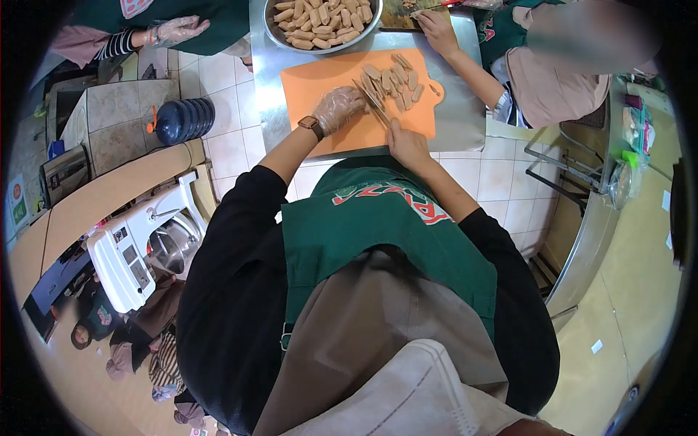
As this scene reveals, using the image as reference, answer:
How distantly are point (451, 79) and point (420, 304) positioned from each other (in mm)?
527

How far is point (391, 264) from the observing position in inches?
7.30

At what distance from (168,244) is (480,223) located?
187.9cm

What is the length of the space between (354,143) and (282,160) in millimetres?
210

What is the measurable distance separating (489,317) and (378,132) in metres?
0.46

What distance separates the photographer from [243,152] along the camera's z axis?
1.28 meters

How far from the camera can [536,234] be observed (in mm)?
1424

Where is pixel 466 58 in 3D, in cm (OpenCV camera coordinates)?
(26.2, -34.8, 35.0)

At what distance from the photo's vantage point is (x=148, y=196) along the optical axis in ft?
3.09

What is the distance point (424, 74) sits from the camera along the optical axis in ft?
1.40

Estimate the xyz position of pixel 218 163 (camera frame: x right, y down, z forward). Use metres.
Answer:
(-0.887, -0.353, 1.309)

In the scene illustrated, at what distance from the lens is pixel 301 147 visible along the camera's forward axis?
389 millimetres

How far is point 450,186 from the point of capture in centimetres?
39.1

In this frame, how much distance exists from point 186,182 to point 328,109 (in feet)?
4.23

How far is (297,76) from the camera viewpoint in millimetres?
454

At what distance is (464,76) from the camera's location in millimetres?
392

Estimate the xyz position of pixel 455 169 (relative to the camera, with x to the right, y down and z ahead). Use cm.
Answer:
(65.5, -28.0, 123.5)

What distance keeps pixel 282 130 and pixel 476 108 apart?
0.50m
